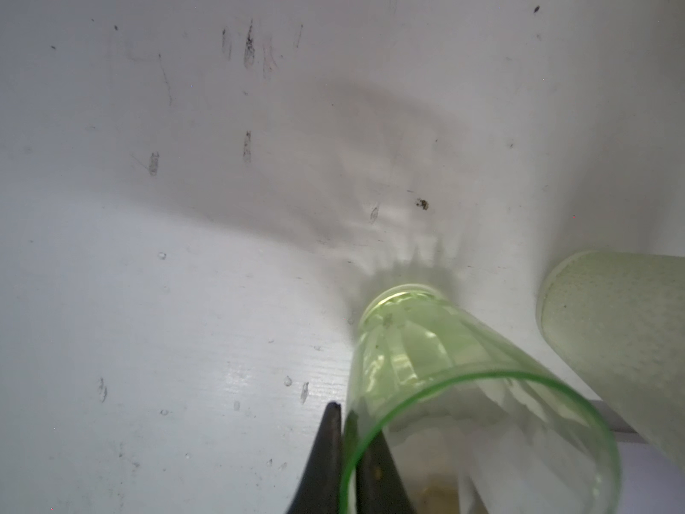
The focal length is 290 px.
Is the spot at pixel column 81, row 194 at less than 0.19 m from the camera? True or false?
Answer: true
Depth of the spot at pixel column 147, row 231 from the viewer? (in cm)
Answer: 13.0 cm
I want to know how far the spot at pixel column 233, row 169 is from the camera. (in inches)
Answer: 5.0 in
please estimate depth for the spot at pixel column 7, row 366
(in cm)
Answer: 13.8 cm
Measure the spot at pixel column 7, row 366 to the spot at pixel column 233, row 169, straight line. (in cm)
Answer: 13.8 cm
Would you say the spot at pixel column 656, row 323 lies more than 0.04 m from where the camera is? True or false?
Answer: true
